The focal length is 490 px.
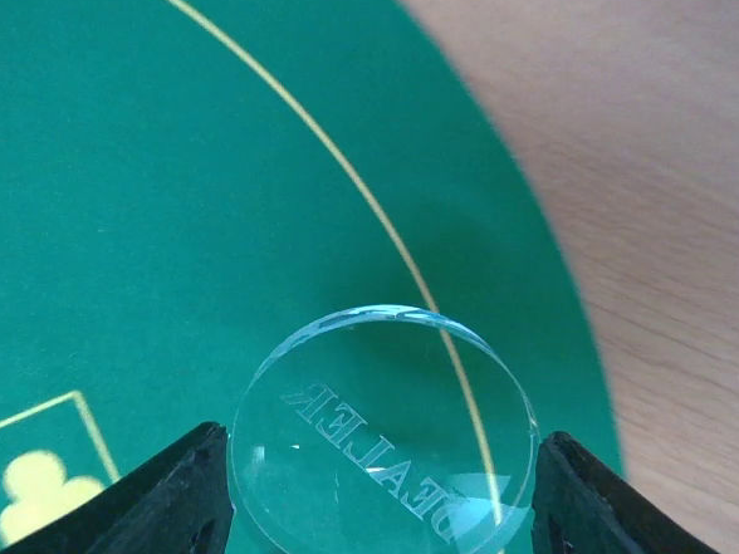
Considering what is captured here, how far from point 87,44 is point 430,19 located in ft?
0.293

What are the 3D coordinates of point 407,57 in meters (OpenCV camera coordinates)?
(0.010, -0.056, 0.126)

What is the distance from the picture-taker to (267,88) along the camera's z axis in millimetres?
128

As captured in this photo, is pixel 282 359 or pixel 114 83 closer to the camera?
pixel 282 359

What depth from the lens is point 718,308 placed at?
0.129 metres

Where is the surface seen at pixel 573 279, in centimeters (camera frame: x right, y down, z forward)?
(5.4, 0.1, 12.9)

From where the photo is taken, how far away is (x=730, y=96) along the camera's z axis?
0.124 meters

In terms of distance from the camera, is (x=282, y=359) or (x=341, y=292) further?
(x=341, y=292)

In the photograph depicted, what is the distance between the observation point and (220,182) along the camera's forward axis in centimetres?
13.0

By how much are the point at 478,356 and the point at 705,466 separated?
0.305 ft

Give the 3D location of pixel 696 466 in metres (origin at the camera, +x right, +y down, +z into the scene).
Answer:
(0.091, 0.052, 0.132)

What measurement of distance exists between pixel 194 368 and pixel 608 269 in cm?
11.5

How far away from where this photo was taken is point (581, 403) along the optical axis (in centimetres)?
13.0

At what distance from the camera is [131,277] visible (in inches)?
5.22

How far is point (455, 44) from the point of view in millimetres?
126

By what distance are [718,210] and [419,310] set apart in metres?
0.084

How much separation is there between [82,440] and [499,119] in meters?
0.143

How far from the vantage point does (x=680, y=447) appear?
13.2 centimetres

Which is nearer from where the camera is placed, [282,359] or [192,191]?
[282,359]

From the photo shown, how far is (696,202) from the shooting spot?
12.7 centimetres

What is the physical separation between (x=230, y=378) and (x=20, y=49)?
0.335 feet
